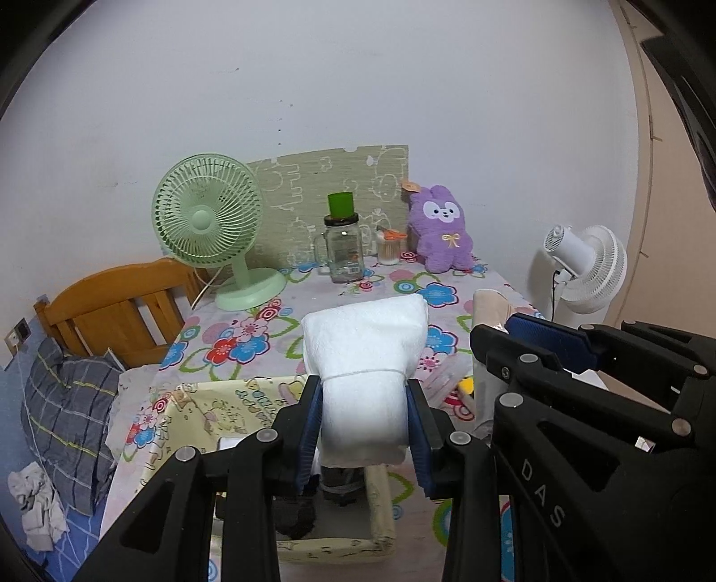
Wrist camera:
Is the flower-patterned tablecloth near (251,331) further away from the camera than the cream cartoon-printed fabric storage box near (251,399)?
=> Yes.
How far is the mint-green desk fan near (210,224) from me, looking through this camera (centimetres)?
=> 39.8 cm.
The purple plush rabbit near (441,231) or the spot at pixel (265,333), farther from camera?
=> The purple plush rabbit near (441,231).
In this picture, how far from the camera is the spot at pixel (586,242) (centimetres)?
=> 61.5 cm.
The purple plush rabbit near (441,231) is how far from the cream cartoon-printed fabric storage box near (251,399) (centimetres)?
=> 51.6 cm.
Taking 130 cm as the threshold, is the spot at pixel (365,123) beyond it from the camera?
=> No.
